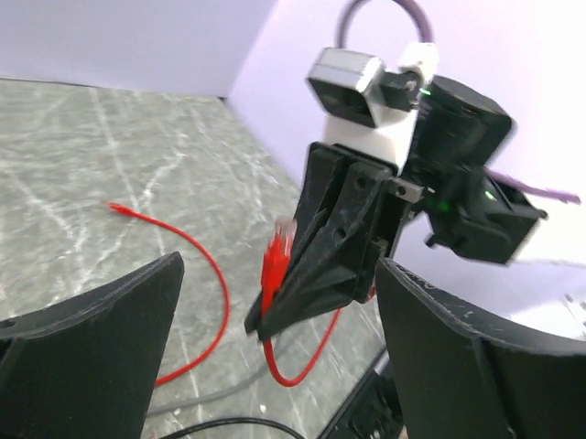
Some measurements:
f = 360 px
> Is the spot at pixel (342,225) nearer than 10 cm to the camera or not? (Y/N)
N
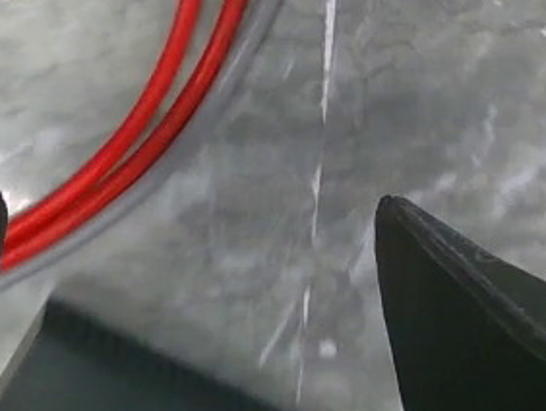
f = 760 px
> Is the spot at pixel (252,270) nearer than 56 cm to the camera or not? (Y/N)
Y
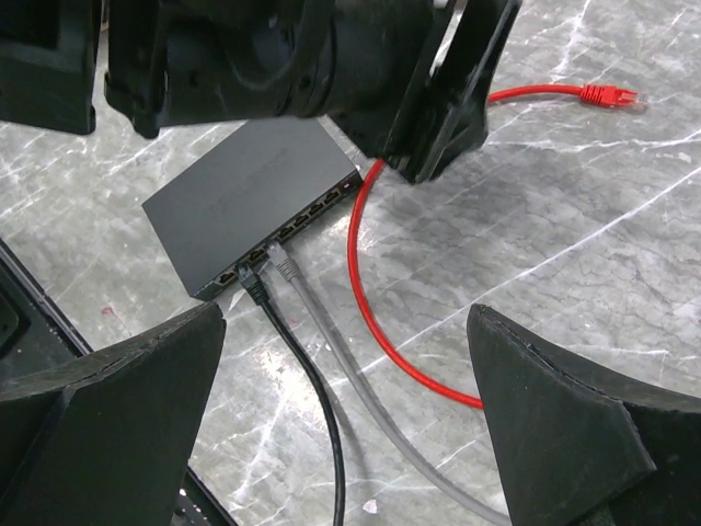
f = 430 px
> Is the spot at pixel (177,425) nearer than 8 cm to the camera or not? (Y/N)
N
